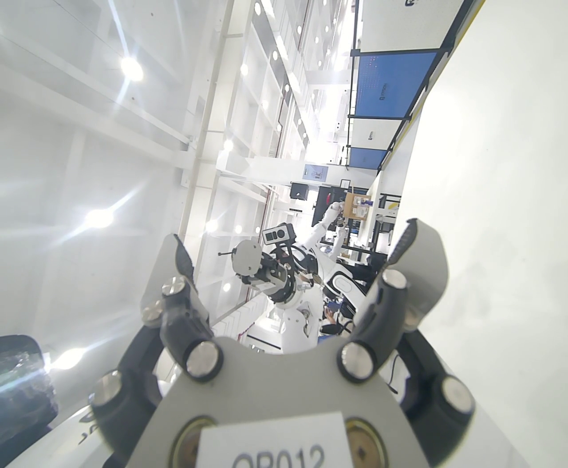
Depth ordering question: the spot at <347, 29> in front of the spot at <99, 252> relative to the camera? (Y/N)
N

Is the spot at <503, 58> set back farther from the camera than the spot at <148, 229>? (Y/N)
N

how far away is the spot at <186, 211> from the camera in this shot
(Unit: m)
3.40 metres

